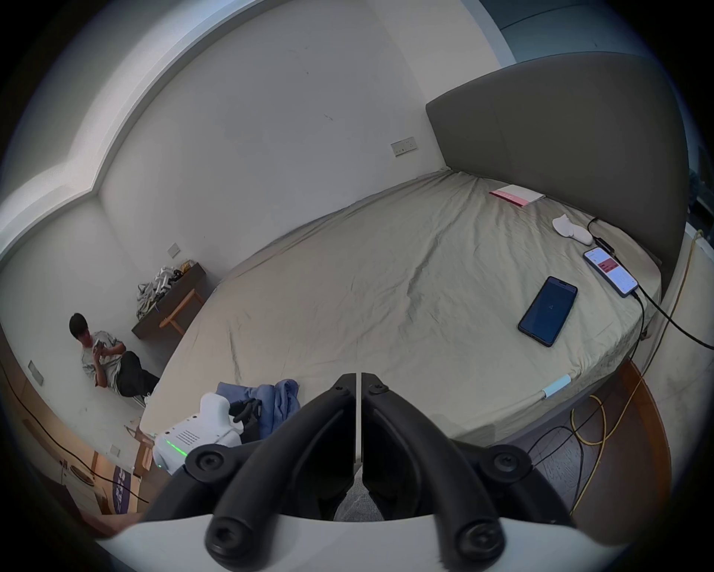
Check whether the distance from the camera to the shirt seen at column 278, row 402 exceeds 6 inches.
Yes.
Can you measure the shirt seen at column 278, row 402 to the red-and-white booklet seen at column 517, row 194? [inches]
40.2
Which is closer to the camera if you compare the red-and-white booklet seen at column 517, row 194 and the surface at column 331, row 191?
red-and-white booklet seen at column 517, row 194
From this vantage point, how far off is the surface at column 179, row 240? [inches]
57.6
What's the camera depth reading for the surface at column 455, row 218? [inches]
26.9
